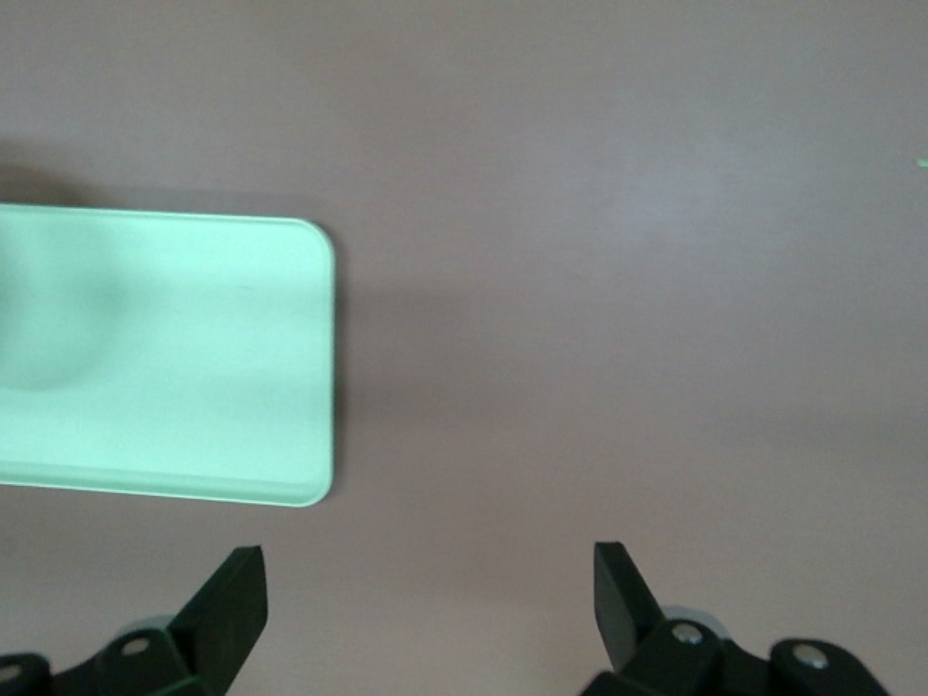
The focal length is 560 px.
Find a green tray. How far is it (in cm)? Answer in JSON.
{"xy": [166, 337], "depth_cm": 50.8}
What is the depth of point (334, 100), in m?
0.462
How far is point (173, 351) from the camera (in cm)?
51.1
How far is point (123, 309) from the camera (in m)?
0.505
